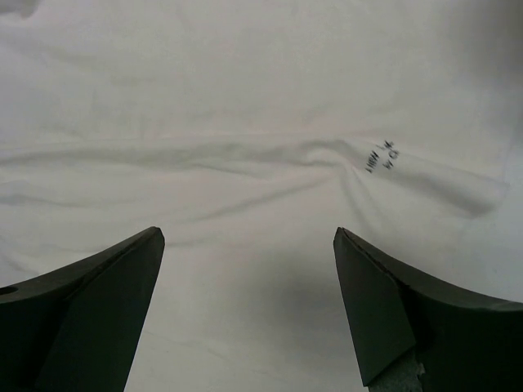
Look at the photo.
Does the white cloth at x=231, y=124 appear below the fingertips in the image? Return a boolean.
False.
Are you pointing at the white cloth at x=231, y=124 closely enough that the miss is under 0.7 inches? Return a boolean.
false
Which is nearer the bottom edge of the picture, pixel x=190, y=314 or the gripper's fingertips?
Pixel x=190, y=314 is closer to the bottom edge than the gripper's fingertips.
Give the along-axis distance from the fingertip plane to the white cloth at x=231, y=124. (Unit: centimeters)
13.7 centimeters or so.
